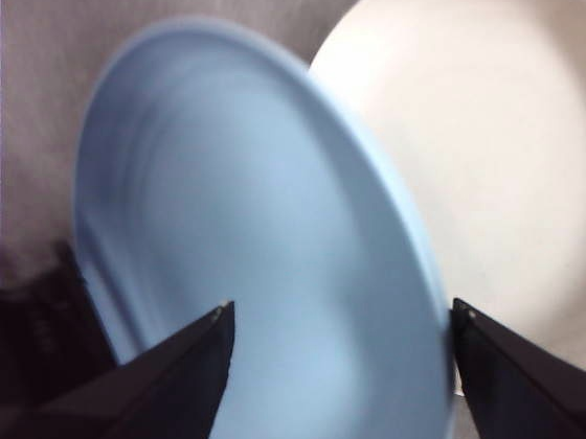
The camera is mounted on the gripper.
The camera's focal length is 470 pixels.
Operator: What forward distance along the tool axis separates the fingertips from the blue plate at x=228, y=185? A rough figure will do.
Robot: 0.07m
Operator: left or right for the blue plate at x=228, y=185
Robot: left
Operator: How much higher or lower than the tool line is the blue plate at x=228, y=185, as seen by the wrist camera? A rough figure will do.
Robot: up 0.02m
